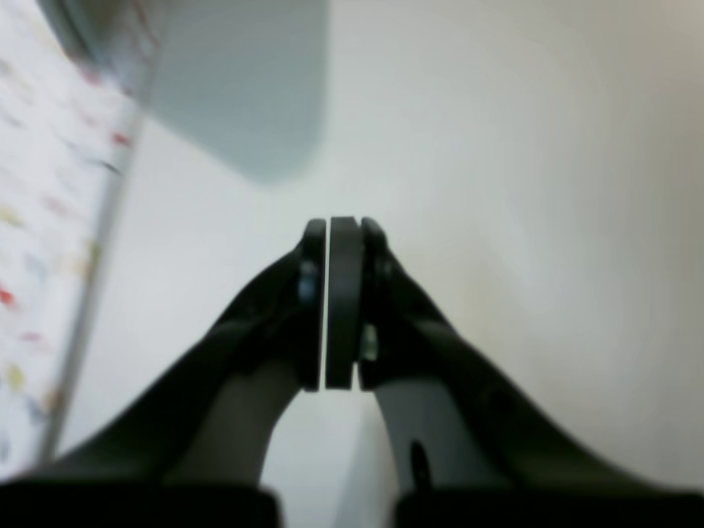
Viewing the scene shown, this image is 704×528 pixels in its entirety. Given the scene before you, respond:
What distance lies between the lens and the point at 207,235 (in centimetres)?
25.9

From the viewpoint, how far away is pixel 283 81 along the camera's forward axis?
30.9 cm

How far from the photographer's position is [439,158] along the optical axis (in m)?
0.31

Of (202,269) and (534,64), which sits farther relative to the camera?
(534,64)

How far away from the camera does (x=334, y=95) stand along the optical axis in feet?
1.03

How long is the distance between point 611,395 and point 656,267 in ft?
0.38

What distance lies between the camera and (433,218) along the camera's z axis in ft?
0.96

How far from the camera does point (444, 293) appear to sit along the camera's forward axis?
271 millimetres

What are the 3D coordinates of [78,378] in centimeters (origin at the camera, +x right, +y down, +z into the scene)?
(-15.2, 6.4, 21.6)

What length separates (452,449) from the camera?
0.07 metres

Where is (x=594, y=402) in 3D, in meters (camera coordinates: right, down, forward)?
(0.156, 0.090, 0.258)

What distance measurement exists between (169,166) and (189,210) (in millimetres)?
37

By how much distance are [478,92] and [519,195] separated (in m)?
0.10

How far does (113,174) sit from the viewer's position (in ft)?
0.86

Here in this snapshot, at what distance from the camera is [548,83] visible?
36.0cm

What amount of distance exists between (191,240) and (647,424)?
0.32m

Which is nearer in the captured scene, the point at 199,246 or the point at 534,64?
the point at 199,246

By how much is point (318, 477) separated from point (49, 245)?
0.21 meters

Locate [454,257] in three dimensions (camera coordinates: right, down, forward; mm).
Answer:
(72, -4, 282)

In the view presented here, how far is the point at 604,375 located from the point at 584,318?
1.54 inches
